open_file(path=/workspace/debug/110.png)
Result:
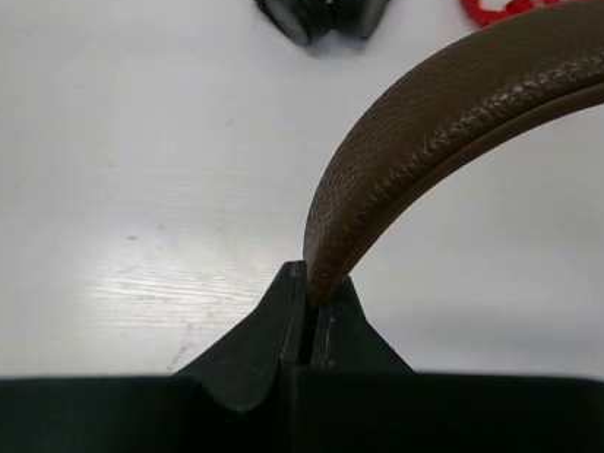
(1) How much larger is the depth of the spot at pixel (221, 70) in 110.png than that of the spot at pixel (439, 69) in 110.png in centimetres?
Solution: Roughly 42.5 cm
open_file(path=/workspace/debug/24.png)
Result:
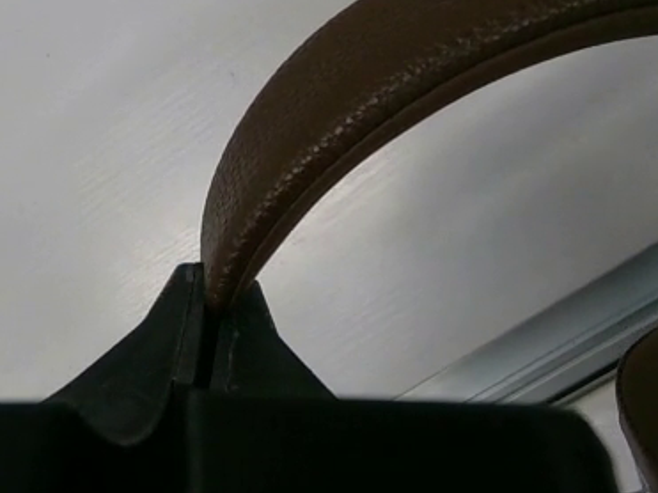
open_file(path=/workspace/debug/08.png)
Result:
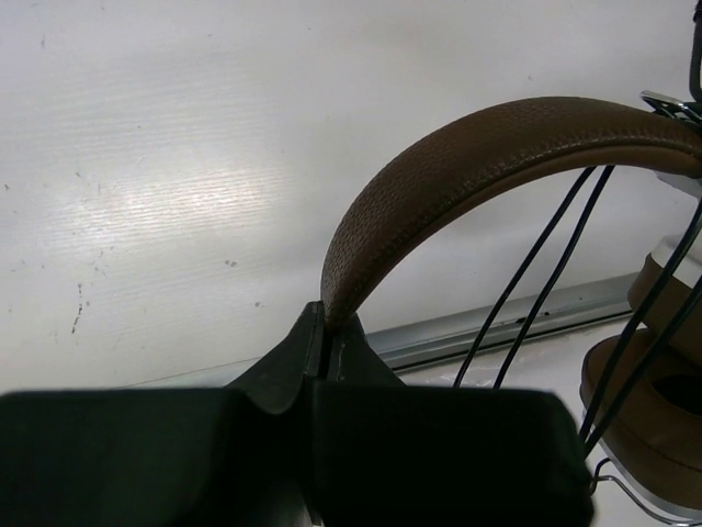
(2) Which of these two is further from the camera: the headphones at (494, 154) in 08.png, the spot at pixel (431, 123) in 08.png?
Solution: The spot at pixel (431, 123) in 08.png
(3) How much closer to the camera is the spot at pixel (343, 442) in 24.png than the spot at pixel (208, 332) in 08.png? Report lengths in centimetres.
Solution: 32.1 cm
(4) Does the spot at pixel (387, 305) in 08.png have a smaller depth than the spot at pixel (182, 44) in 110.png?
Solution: Yes
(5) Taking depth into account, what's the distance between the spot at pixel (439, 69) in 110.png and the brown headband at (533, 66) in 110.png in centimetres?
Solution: Roughly 1.8 cm
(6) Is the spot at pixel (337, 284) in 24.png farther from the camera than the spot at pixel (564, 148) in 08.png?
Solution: Yes
